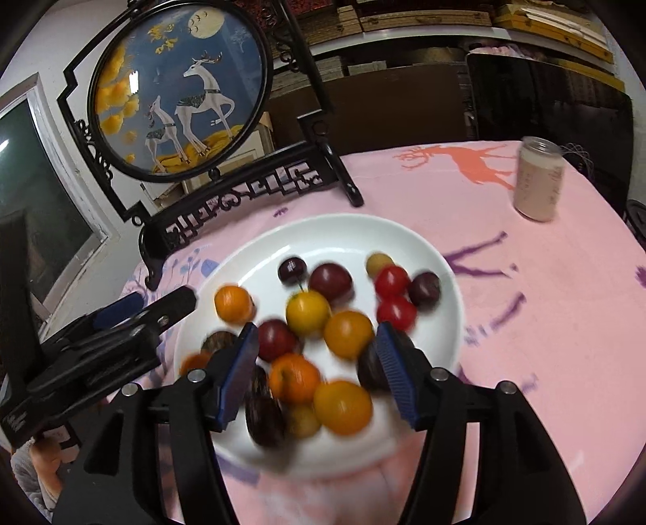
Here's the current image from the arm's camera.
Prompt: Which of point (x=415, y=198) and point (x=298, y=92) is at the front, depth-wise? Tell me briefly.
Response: Point (x=415, y=198) is closest.

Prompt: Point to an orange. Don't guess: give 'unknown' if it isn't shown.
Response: (x=233, y=304)

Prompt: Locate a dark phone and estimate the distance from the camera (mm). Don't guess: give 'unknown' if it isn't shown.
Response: unknown

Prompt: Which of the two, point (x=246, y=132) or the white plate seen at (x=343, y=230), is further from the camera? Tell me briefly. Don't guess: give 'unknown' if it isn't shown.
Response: point (x=246, y=132)

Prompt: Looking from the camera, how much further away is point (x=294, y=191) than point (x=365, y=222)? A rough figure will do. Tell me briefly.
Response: Just about 141 millimeters.

